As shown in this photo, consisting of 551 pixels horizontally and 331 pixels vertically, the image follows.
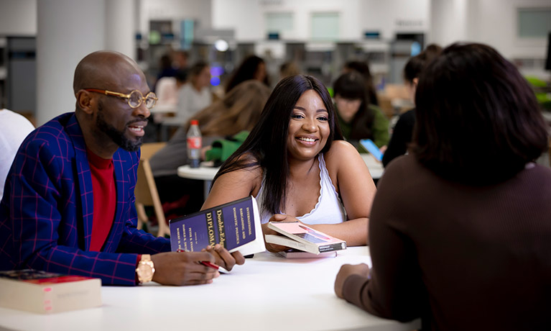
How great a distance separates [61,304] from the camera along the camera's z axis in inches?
51.1

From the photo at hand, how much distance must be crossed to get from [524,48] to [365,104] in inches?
390

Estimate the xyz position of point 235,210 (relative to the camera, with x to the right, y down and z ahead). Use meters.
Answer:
(-0.11, 0.12, 1.64)

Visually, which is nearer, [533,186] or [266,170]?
[533,186]

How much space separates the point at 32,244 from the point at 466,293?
98 cm

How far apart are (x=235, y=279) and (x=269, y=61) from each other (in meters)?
11.8

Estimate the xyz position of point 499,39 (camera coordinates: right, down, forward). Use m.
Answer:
(4.97, -2.78, 13.65)

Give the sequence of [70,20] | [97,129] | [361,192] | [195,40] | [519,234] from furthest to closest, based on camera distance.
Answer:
1. [195,40]
2. [70,20]
3. [361,192]
4. [97,129]
5. [519,234]

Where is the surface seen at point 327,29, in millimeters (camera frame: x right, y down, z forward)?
(1314, -3439, 15633)

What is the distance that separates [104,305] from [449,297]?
0.74 m

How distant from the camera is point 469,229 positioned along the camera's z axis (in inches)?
46.1

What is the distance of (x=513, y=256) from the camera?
45.9 inches

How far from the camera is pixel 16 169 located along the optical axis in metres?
1.50

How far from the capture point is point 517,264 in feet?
3.83

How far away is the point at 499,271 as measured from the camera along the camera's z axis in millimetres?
1171

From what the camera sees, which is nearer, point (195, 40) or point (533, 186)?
point (533, 186)

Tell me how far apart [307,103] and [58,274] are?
1.12 meters

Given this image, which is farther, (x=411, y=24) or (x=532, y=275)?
(x=411, y=24)

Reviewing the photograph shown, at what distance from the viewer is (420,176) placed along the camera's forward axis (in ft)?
3.96

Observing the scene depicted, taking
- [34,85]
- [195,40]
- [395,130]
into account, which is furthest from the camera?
[195,40]

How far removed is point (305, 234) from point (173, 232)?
404 millimetres

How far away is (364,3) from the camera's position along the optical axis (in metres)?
15.4

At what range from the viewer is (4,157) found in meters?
2.26
